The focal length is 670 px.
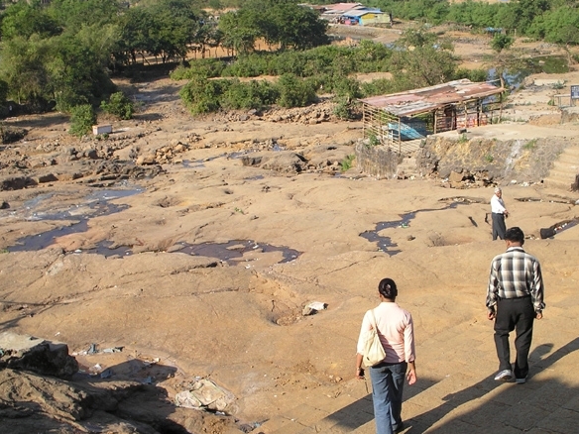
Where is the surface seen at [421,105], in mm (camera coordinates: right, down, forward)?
(4185, -3527, 20785)

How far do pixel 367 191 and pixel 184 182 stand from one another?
20.4 feet

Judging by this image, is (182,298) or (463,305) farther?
(182,298)

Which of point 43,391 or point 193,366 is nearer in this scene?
point 43,391

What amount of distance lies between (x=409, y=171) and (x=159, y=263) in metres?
9.98

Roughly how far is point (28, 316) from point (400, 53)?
2737 centimetres

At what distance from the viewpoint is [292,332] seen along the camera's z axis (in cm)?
874

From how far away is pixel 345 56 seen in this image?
138ft

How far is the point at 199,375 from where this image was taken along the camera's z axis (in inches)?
323

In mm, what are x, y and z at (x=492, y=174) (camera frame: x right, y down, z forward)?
(5634, -1170, 18227)

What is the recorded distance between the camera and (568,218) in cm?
1339

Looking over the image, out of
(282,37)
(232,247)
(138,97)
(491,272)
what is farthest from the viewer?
(282,37)

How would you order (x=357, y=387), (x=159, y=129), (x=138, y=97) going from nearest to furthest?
(x=357, y=387), (x=159, y=129), (x=138, y=97)

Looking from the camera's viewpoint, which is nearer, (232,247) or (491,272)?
(491,272)

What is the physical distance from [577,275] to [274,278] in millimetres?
4779

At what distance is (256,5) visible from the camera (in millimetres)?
53479

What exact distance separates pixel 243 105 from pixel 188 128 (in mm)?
3761

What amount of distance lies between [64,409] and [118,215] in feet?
38.4

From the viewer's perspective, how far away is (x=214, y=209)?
1719 centimetres

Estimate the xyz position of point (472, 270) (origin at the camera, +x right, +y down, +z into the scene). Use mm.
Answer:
(2858, 829, 10299)

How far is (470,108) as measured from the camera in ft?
75.5

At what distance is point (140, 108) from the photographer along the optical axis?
3446 cm

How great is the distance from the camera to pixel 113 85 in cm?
3771
